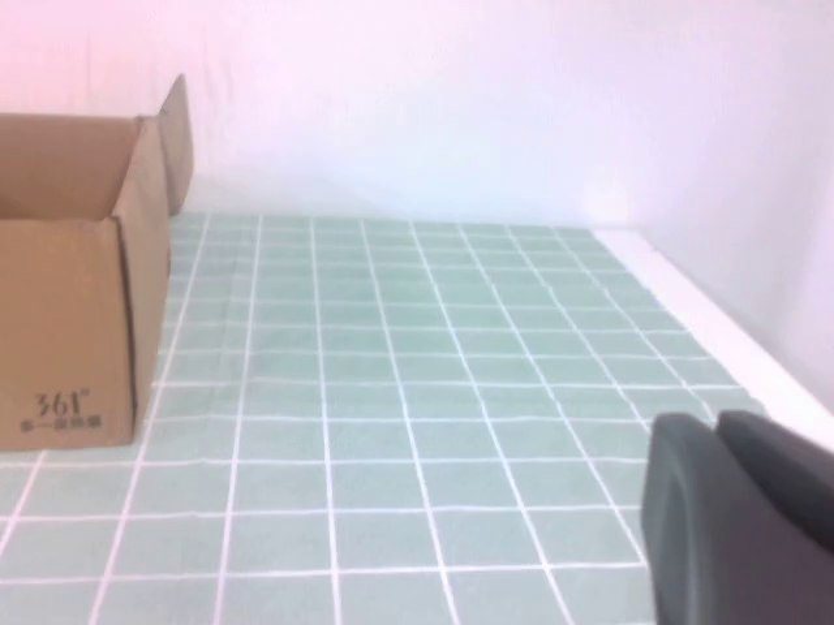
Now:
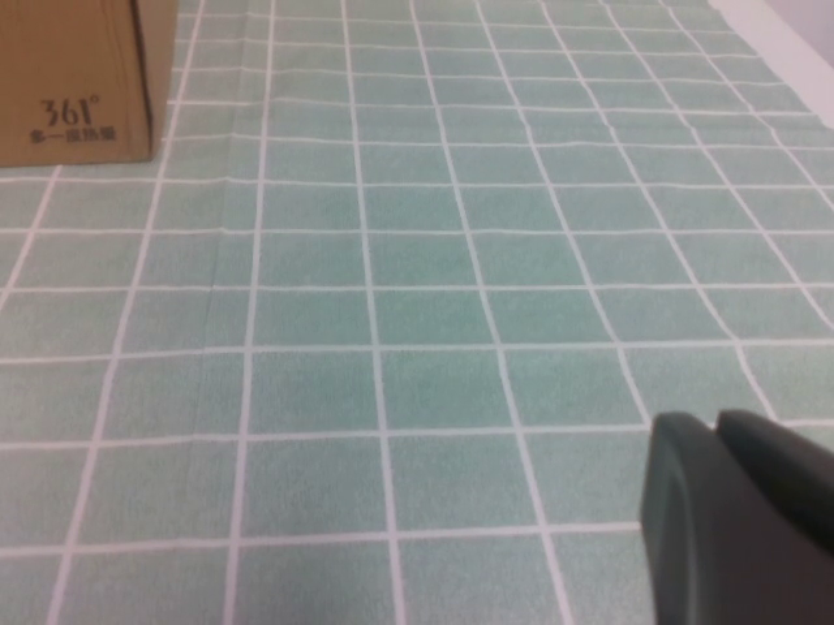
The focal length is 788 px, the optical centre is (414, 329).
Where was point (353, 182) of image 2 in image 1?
[322, 460]
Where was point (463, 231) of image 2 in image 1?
[424, 508]
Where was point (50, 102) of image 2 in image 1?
[43, 395]
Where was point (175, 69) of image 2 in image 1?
[161, 352]
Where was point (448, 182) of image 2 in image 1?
[411, 458]
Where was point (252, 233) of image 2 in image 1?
[223, 516]
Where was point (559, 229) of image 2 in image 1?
[515, 505]
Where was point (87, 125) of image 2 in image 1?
[76, 415]
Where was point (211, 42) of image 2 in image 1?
[196, 325]
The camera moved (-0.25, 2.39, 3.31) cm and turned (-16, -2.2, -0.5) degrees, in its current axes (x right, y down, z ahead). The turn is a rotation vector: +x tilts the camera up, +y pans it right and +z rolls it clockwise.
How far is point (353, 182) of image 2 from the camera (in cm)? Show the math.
Same point in image 1: (322, 460)
Lens distortion: small
Corrected for the turn = (322, 460) rotated by (16, 2.2, 0.5) degrees = (353, 238)
Shift in y = 238 − 182 = 56 px
Pixels from centre = 238 − 329 = -91 px
Depth = (focal length × move down − pixels from centre × move ahead) ÷ shift = (788 × 2.39 − (-91) × 3.31) ÷ 56 = (1883.32 − (-301.21)) ÷ 56 = 2184.53 ÷ 56 = 39.0 cm
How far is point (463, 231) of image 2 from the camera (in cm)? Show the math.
Same point in image 1: (424, 508)
Lens distortion: small
Corrected for the turn = (424, 508) rotated by (16, 2.2, 0.5) degrees = (453, 285)
Shift in y = 285 − 231 = 54 px
Pixels from centre = 285 − 329 = -44 px
Depth = (focal length × move down − pixels from centre × move ahead) ÷ shift = (788 × 2.39 − (-44) × 3.31) ÷ 54 = (1883.32 − (-145.64)) ÷ 54 = 2028.96 ÷ 54 = 37.6 cm
